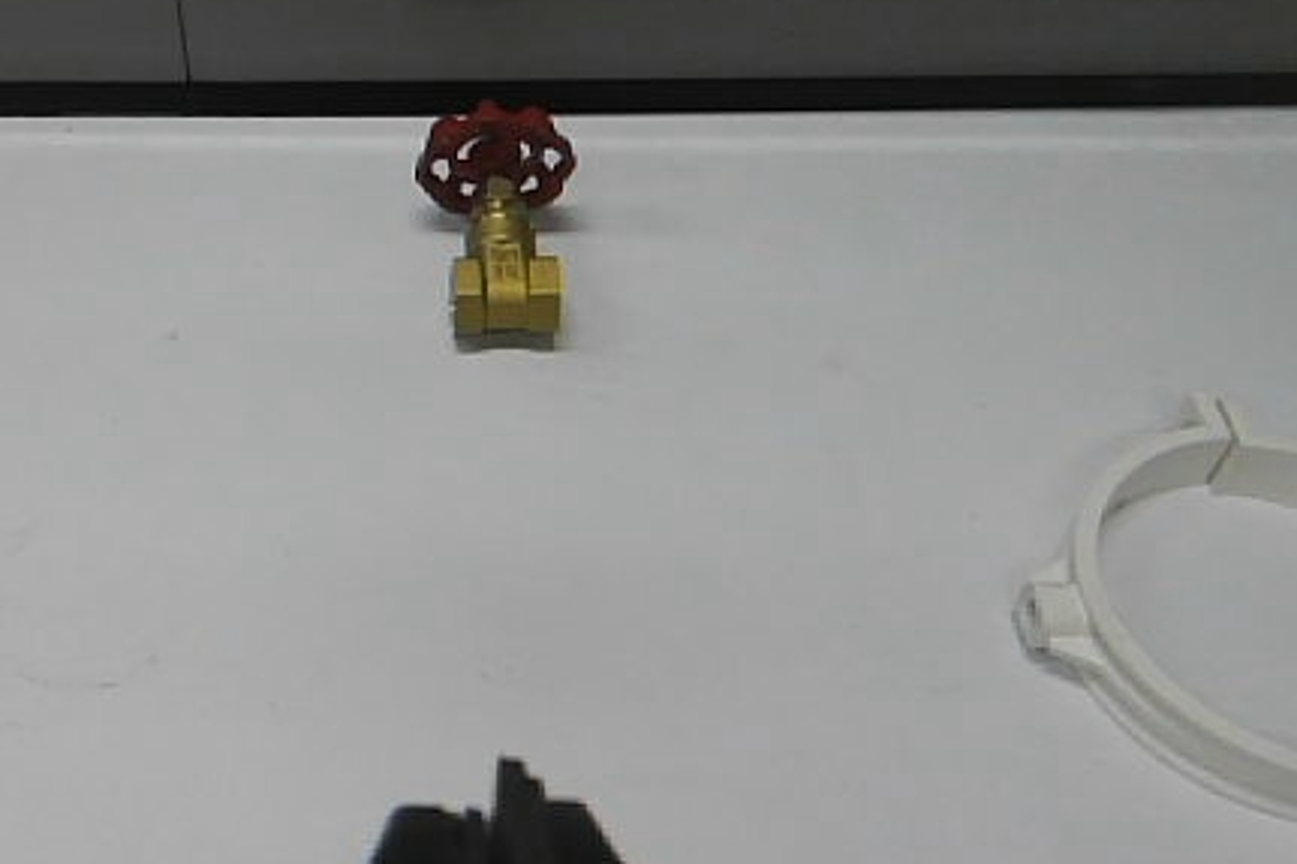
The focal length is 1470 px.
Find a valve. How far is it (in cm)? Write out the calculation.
Position in the image: (492, 164)
Edge pixels: (495, 103), (495, 332)
Span in pixels = 332 − 103 = 229 px
Actual span ≈ 7.4 cm
Depth = focal length × actual span / span in pixels = 1470 × 7.4 / 229 = 47.5 cm
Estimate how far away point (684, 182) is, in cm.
52.7
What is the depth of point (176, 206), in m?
0.512
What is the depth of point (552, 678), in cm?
39.0
